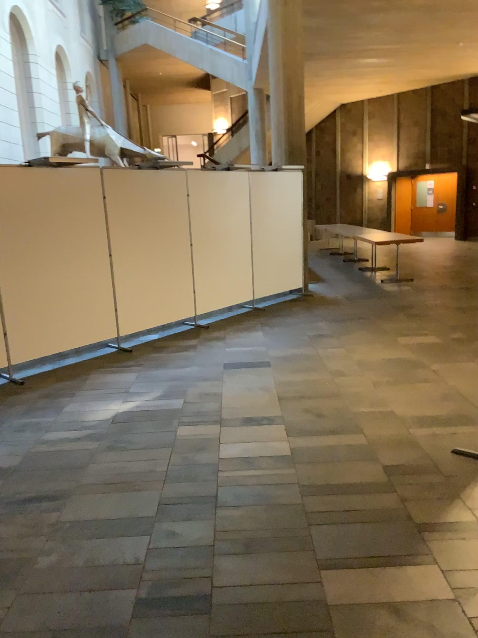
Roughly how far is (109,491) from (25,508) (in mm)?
440

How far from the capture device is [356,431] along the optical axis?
3527 millimetres

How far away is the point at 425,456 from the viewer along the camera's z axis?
3146mm

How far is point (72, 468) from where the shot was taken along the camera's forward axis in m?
3.20

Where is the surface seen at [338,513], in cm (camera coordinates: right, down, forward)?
(50, 99, 262)

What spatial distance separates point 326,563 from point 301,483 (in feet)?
2.17

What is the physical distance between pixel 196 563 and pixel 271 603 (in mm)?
399

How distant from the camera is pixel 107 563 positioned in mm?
2334

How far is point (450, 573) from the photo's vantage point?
2.18 m

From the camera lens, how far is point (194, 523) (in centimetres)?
260

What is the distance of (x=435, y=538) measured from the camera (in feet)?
7.87

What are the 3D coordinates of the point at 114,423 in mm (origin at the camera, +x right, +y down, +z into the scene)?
(-889, 804, 3818)

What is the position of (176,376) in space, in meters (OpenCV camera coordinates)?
(-0.56, 0.59, 4.85)

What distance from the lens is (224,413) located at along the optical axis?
13.0 ft

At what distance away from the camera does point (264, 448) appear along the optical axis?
335cm
